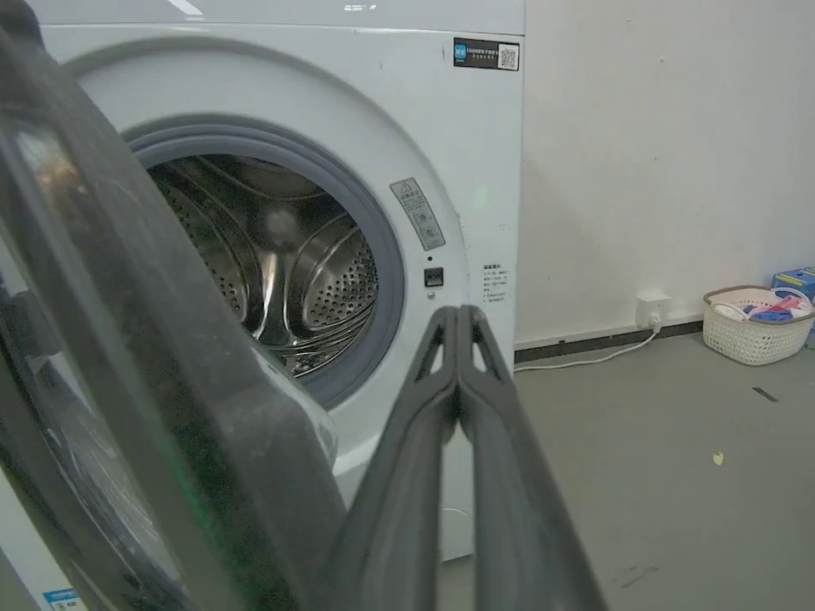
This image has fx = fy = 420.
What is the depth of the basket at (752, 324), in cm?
119.6
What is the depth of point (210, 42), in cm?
33.3
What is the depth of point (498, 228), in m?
0.455
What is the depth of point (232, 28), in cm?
33.1
